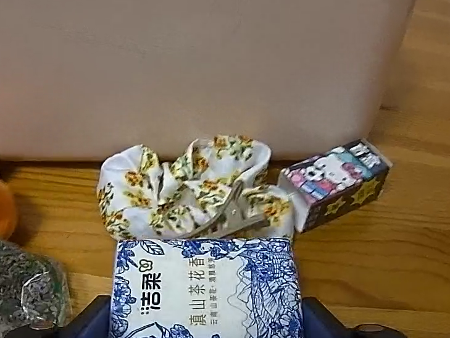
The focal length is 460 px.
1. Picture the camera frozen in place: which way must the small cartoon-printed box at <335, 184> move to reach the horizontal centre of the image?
Left
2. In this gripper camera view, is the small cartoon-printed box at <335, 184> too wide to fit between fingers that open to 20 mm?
Yes
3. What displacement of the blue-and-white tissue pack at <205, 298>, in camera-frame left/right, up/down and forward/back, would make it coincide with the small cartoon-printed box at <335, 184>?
Right 57 mm; up 36 mm; forward 66 mm
